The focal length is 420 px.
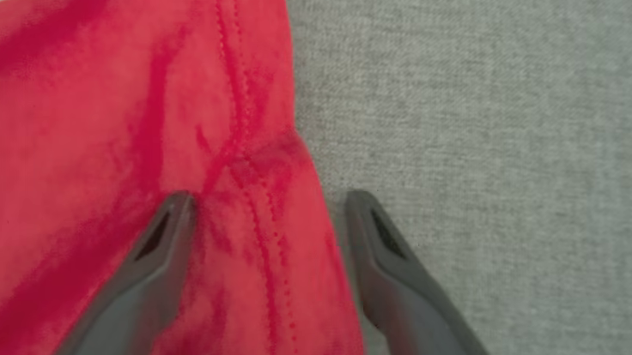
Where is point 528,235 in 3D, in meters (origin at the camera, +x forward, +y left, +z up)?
(0.105, -0.048, -0.013)

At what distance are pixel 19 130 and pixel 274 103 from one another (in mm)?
66

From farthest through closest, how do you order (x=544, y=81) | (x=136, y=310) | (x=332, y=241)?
1. (x=544, y=81)
2. (x=332, y=241)
3. (x=136, y=310)

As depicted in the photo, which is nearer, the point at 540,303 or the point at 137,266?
the point at 137,266

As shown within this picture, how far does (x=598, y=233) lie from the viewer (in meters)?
0.108

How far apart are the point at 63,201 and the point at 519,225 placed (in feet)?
0.352

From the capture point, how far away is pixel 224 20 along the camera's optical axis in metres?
0.107

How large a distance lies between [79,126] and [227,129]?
0.038 meters

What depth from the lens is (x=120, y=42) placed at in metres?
0.105

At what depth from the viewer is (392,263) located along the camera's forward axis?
8.4 centimetres

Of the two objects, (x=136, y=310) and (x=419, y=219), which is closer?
(x=136, y=310)

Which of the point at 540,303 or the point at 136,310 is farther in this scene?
the point at 540,303

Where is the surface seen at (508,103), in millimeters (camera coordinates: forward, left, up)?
(114, -48, 19)

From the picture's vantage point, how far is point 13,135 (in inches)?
3.83

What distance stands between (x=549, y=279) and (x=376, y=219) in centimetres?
4.2

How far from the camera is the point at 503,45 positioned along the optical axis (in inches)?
4.67

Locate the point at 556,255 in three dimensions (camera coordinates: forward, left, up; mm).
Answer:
(105, -54, -18)

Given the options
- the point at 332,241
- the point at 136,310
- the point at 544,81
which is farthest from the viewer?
the point at 544,81

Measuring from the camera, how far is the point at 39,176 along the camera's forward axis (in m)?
0.095

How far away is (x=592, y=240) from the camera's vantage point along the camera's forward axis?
10.7cm

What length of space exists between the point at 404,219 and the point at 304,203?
2.4 centimetres

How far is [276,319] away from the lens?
90mm
